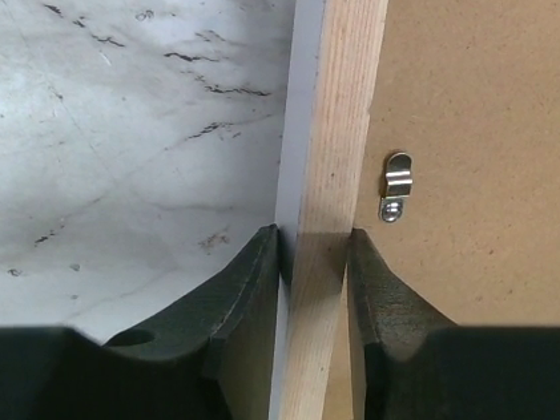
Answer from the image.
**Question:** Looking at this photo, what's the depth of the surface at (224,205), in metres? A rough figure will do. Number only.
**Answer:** 0.16

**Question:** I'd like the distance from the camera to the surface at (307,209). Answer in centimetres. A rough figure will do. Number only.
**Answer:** 13

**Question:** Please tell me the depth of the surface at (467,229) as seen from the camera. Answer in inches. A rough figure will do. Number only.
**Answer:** 6

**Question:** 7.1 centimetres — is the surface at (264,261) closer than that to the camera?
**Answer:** no

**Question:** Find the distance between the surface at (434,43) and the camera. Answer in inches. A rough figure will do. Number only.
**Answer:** 5

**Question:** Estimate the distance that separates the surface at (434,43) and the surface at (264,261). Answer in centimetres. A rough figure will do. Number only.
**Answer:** 7

